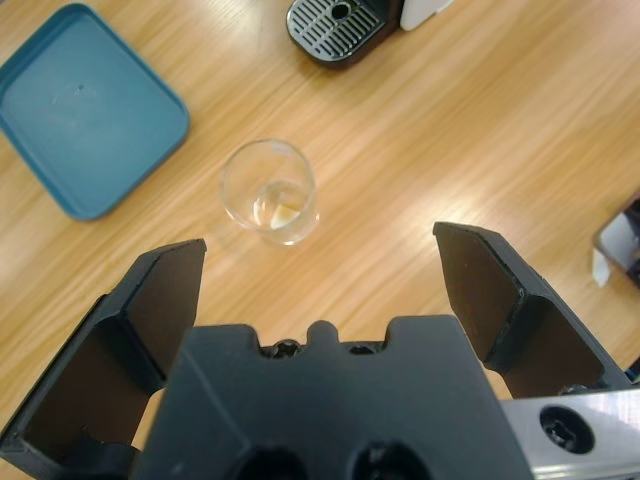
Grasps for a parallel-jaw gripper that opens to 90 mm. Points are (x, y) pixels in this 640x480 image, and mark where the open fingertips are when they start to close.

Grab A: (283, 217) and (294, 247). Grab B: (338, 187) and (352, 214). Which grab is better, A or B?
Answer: A

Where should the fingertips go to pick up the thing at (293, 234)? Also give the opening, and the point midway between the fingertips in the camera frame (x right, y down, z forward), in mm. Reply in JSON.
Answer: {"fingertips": [[288, 214], [304, 241]], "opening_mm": 30, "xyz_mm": [-28, -30, 282]}

